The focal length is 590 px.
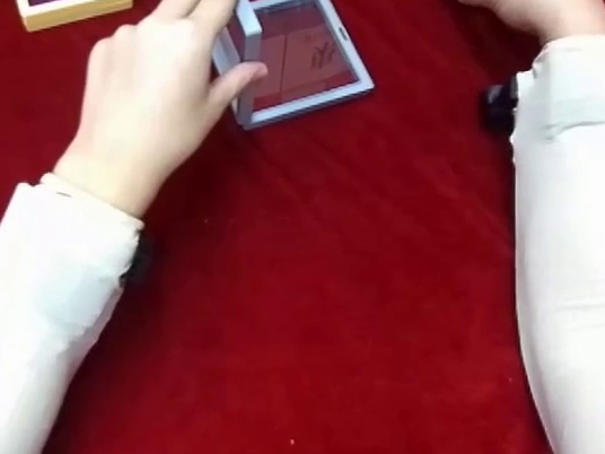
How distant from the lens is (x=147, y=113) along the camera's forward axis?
29.8 cm

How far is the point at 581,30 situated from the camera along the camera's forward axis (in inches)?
15.96

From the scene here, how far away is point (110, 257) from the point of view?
0.292 metres

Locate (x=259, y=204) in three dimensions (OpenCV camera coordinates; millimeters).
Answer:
(-32, -17, 428)

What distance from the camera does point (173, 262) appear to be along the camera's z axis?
0.400 meters

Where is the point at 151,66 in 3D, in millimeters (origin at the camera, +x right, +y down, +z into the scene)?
(-79, -84, 299)

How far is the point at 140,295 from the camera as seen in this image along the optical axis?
1.270 feet

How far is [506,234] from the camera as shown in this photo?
0.449 metres

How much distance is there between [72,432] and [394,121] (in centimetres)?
31.7

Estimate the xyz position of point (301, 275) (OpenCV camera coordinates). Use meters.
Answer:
(-0.002, 0.033, 0.414)

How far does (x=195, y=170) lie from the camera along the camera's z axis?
429mm

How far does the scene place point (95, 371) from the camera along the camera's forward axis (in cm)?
36.7

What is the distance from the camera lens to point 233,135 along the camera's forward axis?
0.445 meters
